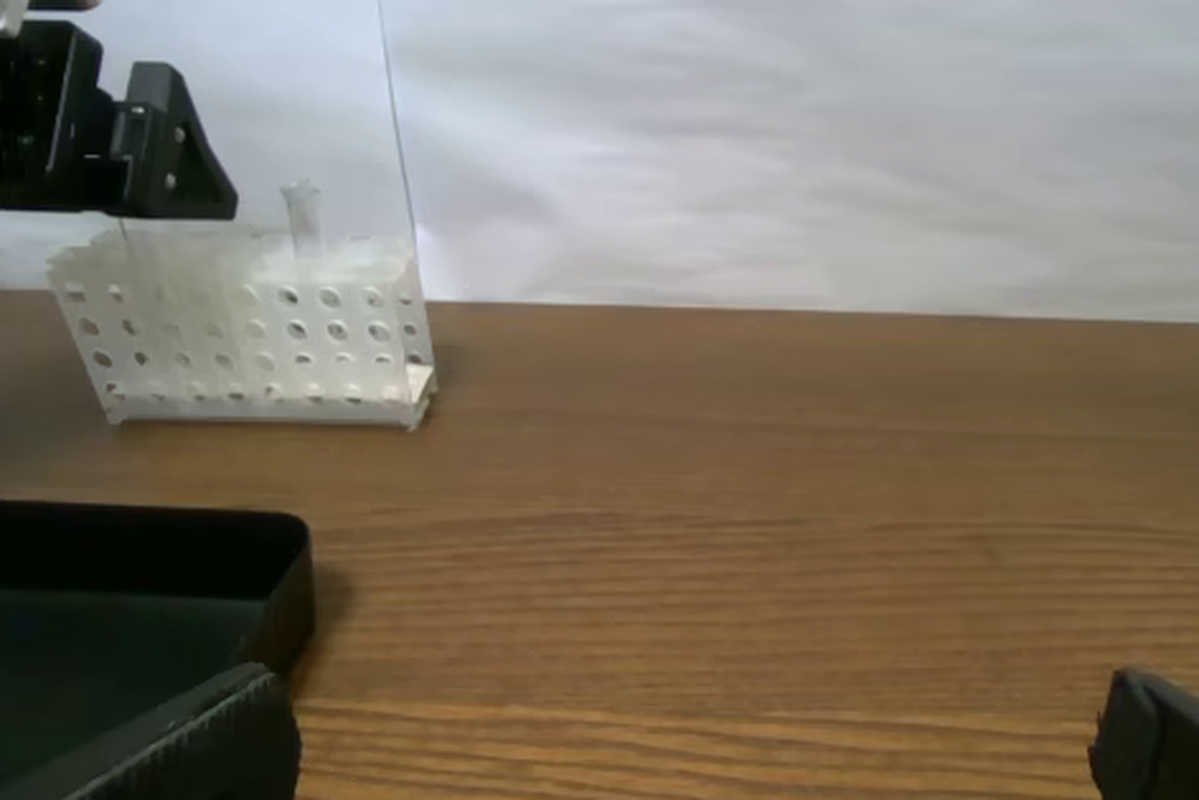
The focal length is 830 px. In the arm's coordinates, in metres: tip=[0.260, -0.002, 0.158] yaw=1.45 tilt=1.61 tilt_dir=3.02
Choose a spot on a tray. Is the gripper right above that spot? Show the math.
Tray: pixel (90, 610)
Spot straight below the gripper: below the image
Error right in the image ≈ -0.257 m
Error up in the image ≈ 0.169 m
Image right, in the arm's axes = (cos(yaw), sin(yaw)) = (cos(1.45), sin(1.45)) = (0.121, 0.993)
Image up, in the arm's axes = (-sin(yaw), cos(yaw)) = (-0.993, 0.121)
Move = error right · image right + error up · image up = -0.257 · (0.121, 0.993) + 0.169 · (-0.993, 0.121) = (-0.199, -0.235) m
Target = tip + move = (0.260, -0.002) + (-0.199, -0.235) = (0.061, -0.237) m
Distance to move = √((-0.199)² + (-0.235)²) = 0.308 m
Lined up (within 0.02 m)? 0.308 ≥ 0.02, so no
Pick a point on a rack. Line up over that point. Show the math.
Rack: pixel (242, 333)
Spot straight below the gripper: below the image
Error right in the image ≈ -0.262 m
Error up in the image ≈ 0.325 m
Image right, in the arm's axes = (cos(yaw), sin(yaw)) = (cos(1.45), sin(1.45)) = (0.121, 0.993)
Image up, in the arm's axes = (-sin(yaw), cos(yaw)) = (-0.993, 0.121)
Move = error right · image right + error up · image up = -0.262 · (0.121, 0.993) + 0.325 · (-0.993, 0.121) = (-0.354, -0.221) m
Target = tip + move = (0.260, -0.002) + (-0.354, -0.221) = (-0.094, -0.223) m
Distance to move = √((-0.354)² + (-0.221)²) = 0.417 m
Already lined up (within 0.02 m)? 0.417 ≥ 0.02, so no
